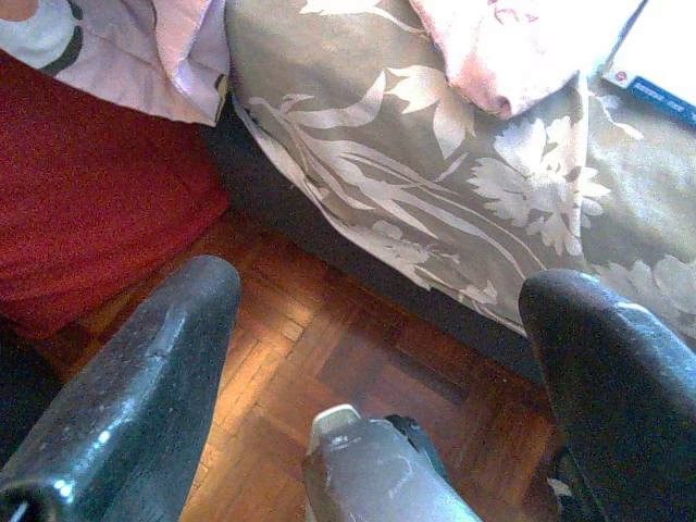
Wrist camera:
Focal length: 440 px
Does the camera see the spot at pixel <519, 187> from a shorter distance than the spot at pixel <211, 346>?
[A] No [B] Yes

A

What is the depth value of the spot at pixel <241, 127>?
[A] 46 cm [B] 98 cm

A

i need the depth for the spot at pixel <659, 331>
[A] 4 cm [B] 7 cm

B

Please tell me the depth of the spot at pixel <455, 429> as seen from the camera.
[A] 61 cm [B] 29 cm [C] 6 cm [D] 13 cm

A

